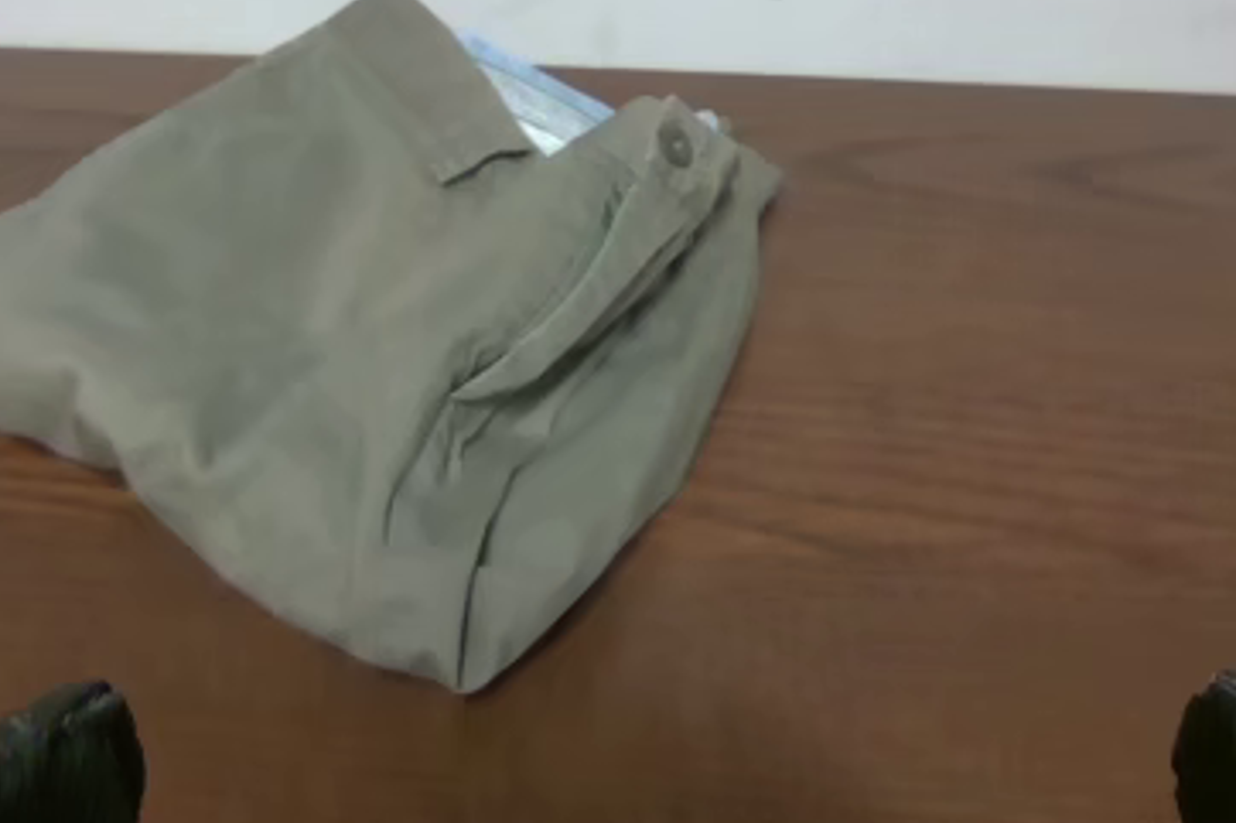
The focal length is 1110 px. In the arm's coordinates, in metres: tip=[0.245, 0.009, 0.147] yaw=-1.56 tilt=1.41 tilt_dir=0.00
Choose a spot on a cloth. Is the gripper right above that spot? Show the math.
Cloth: at (332, 312)
Going straight down, the gripper lands: below the picture
Offset right in the picture ≈ -0.105 m
Offset up in the picture ≈ 0.252 m
Picture right, in the arm's axes = (cos(yaw), sin(yaw)) = (cos(-1.56), sin(-1.56)) = (0.011, -1.000)
Picture up, in the arm's axes = (-sin(yaw), cos(yaw)) = (1.000, 0.011)
Move = offset right × picture right + offset up × picture up = -0.105 × (0.011, -1.000) + 0.252 × (1.000, 0.011) = (0.251, 0.108) m
Goal = tip + move = (0.245, 0.009) + (0.251, 0.108) = (0.496, 0.117) m
Distance to move = √(0.251² + 0.108²) = 0.273 m
Lined up (within 0.02 m)? 0.273 ≥ 0.02, so no
